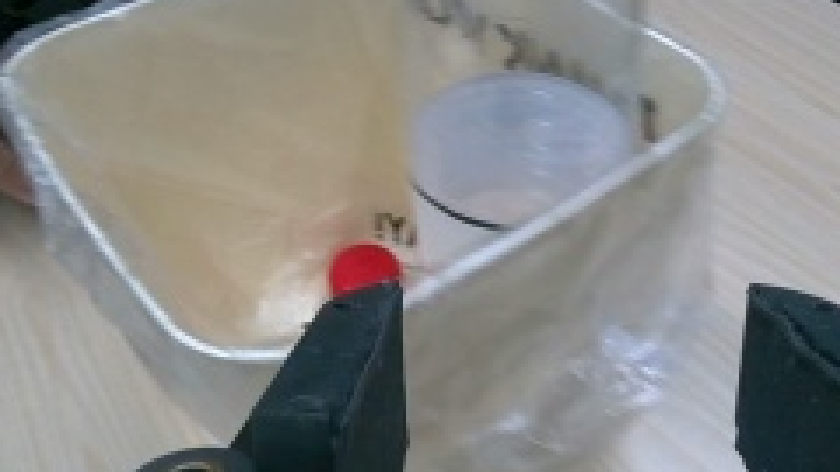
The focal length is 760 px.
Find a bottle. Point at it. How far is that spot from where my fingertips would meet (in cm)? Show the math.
Where the fingertips would meet: at (566, 333), depth ≈ 11.2 cm
Bottle: at (519, 36), depth ≈ 16.4 cm
Forward = object depth − fingertip depth = 16.4 − 11.2 = 5.2 cm
Right of the fingertips ≈ -0.6 cm
Down from the fingertips ≈ -6.1 cm
Straight-line distance = √(forward² + right² + down²) = √(5.2² + (-0.6)² + (-6.1)²) = 8.0 cm
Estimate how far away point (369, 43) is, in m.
0.29
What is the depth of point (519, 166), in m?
0.18
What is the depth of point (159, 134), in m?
0.26
